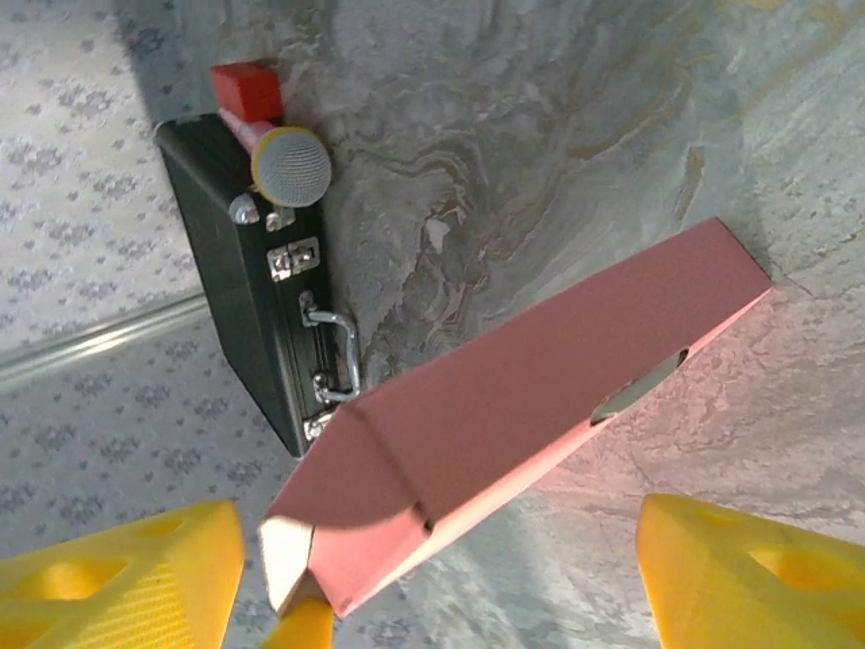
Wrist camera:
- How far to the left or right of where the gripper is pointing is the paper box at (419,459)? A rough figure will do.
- left by 4 mm
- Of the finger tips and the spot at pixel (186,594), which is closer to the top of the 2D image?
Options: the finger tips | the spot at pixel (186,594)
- the finger tips
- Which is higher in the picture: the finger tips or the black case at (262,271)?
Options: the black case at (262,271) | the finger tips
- the black case at (262,271)
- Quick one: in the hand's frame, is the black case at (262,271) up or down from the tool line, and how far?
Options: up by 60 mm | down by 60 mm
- down by 60 mm
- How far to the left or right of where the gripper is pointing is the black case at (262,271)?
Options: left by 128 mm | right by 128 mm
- left by 128 mm
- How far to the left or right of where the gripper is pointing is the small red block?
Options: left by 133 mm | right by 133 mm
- left by 133 mm
